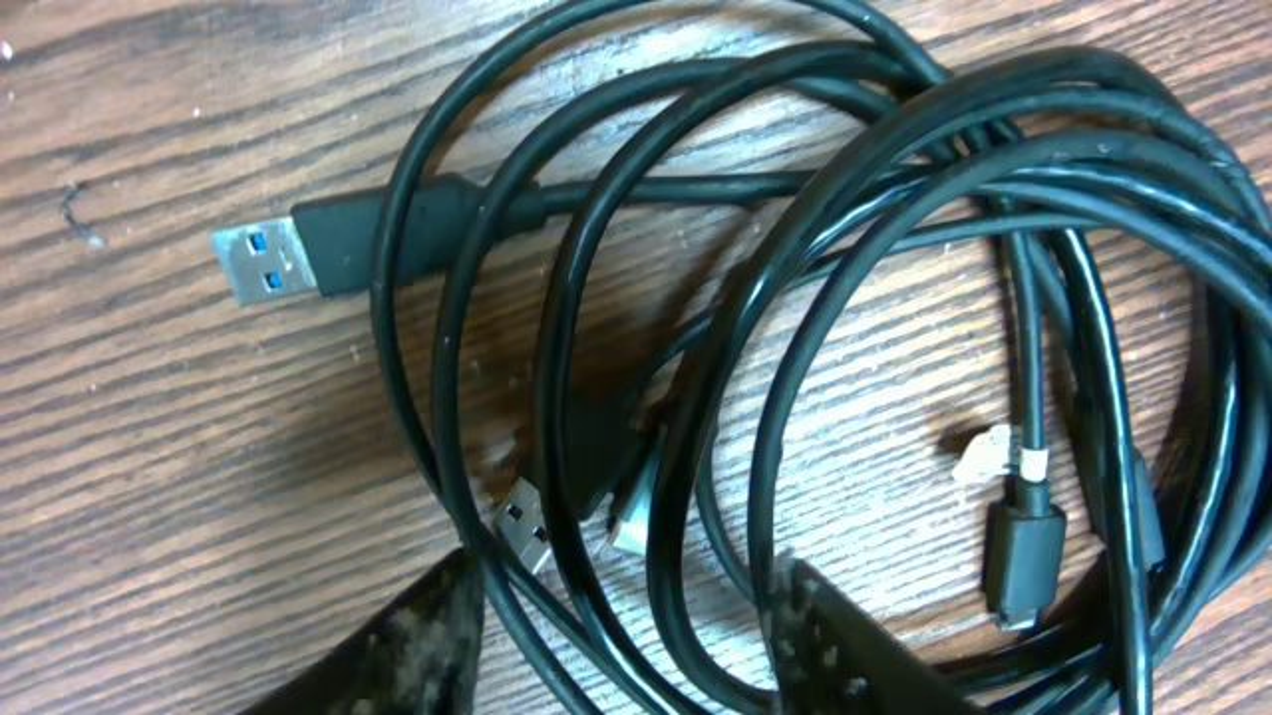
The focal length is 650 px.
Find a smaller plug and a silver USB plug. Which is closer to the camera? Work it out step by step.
Smaller plug: pixel (1026, 537), depth ≈ 12.3 cm
Silver USB plug: pixel (263, 257), depth ≈ 9.8 cm
Comparison: 9.8 < 12.3
Answer: silver USB plug
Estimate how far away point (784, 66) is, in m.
0.098
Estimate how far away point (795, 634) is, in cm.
8.2
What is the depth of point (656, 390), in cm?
11.6
